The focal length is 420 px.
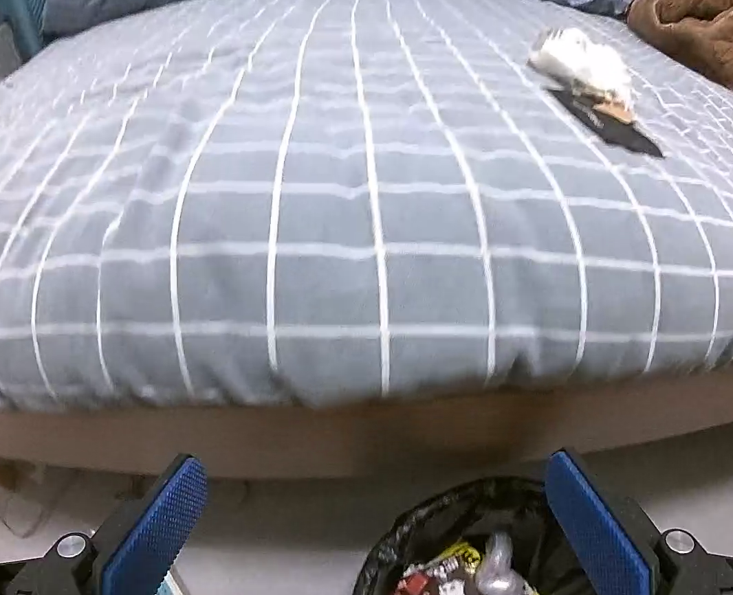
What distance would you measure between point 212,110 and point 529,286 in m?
0.231

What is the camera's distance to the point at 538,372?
0.624 feet

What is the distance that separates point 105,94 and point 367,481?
0.619 meters

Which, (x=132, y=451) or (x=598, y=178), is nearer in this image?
(x=598, y=178)

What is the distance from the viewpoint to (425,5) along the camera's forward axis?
1.877 feet

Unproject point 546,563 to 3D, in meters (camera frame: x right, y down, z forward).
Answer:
(0.208, 0.299, 0.381)

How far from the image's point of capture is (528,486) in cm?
34.9

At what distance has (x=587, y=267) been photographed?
18.5cm

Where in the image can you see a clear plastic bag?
[498, 579]

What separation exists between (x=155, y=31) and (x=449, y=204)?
669 millimetres

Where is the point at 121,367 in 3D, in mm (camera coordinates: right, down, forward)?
(-124, 33, 186)

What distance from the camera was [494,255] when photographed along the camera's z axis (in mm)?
187

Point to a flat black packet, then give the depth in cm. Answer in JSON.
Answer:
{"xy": [612, 122], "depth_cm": 27.3}

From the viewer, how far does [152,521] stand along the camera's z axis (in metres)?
0.075

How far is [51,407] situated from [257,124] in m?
0.216

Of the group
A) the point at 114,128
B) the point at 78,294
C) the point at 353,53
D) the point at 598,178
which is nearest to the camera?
the point at 78,294

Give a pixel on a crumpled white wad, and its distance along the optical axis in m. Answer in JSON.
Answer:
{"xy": [584, 64], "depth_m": 0.312}

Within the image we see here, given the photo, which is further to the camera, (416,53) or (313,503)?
(313,503)

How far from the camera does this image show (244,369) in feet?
0.608

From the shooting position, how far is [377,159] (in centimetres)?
22.0
